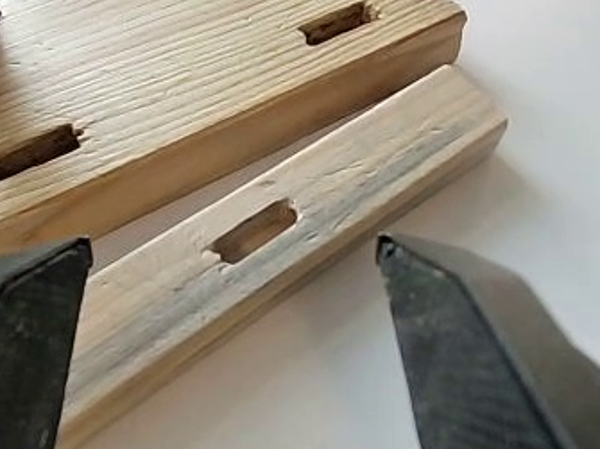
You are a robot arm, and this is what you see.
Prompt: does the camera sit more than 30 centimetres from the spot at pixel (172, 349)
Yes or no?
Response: no

